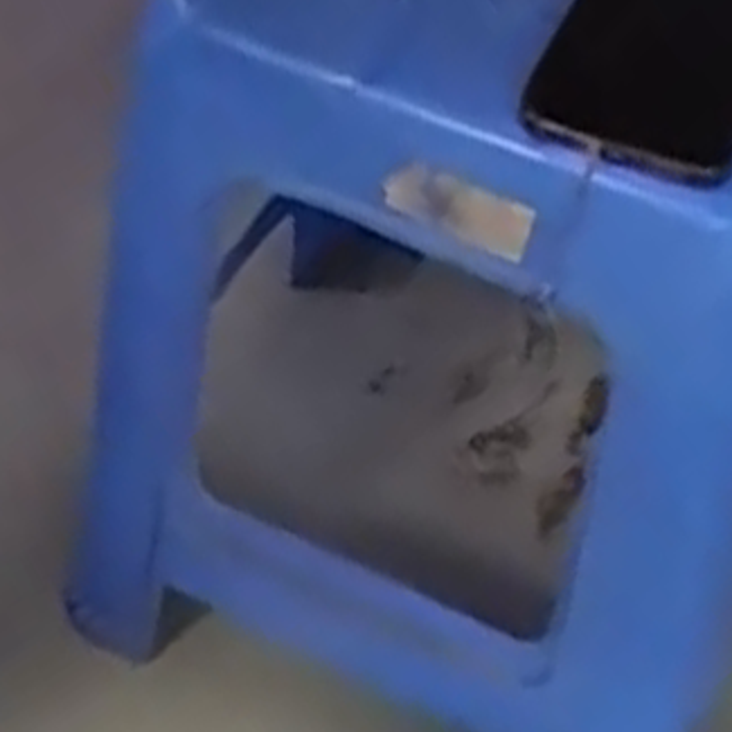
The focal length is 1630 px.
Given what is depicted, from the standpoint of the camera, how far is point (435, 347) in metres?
1.051

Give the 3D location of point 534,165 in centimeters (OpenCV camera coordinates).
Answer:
(5.8, -6.9, 56.7)

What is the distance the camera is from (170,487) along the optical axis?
75.5 centimetres

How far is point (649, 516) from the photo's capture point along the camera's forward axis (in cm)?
66.1

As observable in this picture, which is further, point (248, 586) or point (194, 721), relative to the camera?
point (194, 721)

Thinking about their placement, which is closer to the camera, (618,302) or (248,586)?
(618,302)

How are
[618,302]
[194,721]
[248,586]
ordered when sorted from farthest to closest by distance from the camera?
[194,721] > [248,586] > [618,302]

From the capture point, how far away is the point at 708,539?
67.0 cm

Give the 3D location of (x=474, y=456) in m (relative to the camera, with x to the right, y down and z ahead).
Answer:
(0.066, 0.055, 1.007)

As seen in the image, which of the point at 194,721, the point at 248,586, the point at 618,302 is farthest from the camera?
the point at 194,721

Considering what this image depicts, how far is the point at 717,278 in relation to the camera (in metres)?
0.573

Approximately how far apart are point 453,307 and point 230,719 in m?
0.326

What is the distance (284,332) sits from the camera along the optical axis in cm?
103.6

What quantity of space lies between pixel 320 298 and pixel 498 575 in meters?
0.209

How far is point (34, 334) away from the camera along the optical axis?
1001mm

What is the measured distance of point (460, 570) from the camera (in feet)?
3.351

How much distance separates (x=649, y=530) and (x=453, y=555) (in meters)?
0.361

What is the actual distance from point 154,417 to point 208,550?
0.082 metres

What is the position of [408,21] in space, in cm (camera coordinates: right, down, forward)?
(1.5, -12.6, 59.8)

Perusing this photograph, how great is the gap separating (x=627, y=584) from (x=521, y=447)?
318 mm

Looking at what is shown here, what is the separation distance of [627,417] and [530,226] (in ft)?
0.291

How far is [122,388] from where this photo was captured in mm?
724

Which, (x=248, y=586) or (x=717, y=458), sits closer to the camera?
(x=717, y=458)
